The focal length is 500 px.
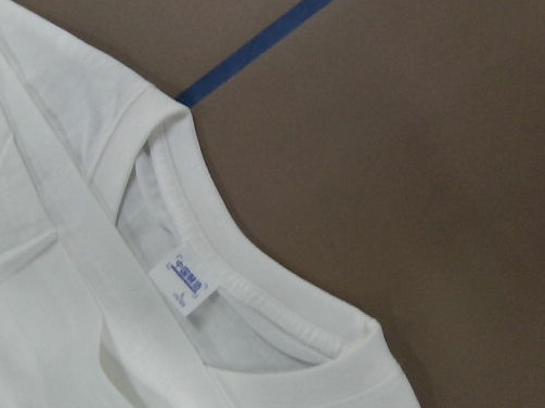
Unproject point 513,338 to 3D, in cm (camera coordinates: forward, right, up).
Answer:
(24.4, 11.4, -6.4)

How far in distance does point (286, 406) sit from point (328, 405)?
2.1 centimetres

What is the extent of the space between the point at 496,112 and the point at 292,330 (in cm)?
14.6

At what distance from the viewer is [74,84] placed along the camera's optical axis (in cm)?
27.4

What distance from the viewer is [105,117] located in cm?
27.0

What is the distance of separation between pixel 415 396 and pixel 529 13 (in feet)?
0.631

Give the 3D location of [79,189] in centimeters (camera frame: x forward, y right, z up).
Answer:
(27.1, -10.6, 0.8)

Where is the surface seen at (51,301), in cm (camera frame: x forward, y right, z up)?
(27.9, -12.4, -5.5)

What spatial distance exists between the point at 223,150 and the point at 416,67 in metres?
0.106

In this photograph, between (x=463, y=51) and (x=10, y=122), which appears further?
(x=10, y=122)

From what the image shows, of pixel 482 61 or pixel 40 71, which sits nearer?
pixel 482 61

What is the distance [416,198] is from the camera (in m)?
0.248

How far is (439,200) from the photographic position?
24.7 cm

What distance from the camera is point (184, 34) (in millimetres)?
265

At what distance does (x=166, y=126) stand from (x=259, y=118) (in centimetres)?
4.9

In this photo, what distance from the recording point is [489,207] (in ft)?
0.801

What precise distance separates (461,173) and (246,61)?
122 mm

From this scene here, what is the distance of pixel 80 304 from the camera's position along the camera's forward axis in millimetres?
274

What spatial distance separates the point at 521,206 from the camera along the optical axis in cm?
24.2

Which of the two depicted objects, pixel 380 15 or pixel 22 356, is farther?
pixel 22 356

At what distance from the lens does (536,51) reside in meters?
0.239
